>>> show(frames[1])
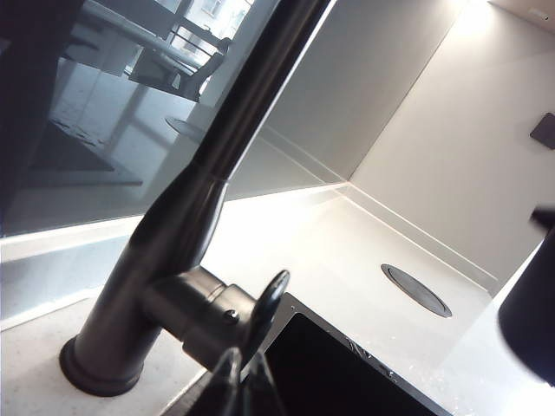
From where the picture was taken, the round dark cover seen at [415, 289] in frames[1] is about 0.825 metres away.
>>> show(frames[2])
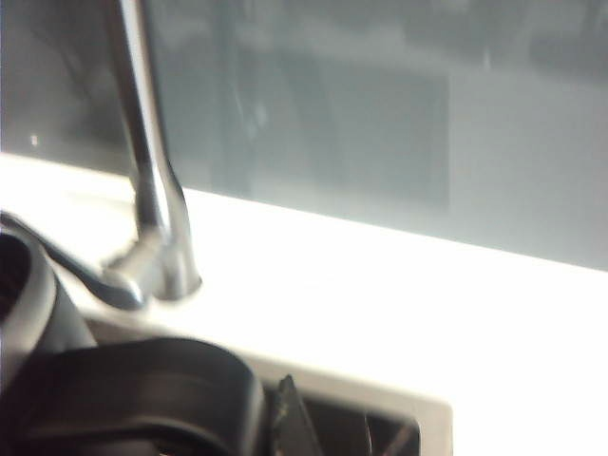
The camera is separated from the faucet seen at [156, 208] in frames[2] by 0.323 metres.
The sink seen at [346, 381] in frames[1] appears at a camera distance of 0.393 metres.
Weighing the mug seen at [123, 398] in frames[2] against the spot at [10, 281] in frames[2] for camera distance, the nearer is the mug seen at [123, 398] in frames[2].
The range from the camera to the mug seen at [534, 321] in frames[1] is 0.242 metres.
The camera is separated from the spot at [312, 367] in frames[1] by 0.384 metres.
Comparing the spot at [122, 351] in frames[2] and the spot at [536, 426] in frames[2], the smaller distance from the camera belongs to the spot at [122, 351] in frames[2].
